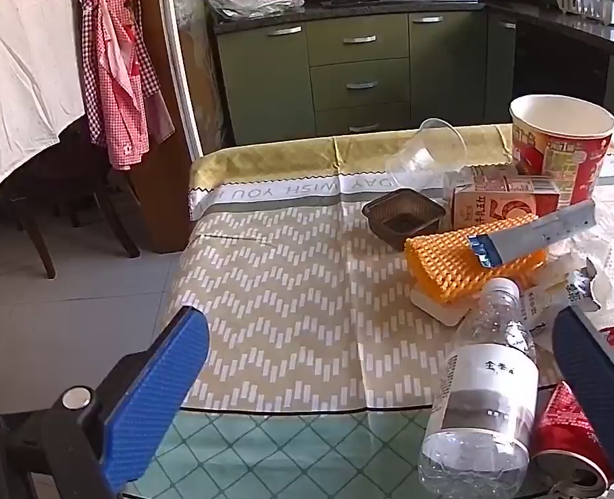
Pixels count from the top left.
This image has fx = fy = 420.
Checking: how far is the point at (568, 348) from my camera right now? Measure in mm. 91 mm
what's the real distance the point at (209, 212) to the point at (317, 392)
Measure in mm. 300 mm
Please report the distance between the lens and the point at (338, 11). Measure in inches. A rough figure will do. 63 in
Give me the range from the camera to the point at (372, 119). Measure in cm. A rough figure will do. 193 cm
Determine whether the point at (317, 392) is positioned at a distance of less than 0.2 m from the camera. no
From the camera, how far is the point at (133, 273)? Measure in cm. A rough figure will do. 162 cm
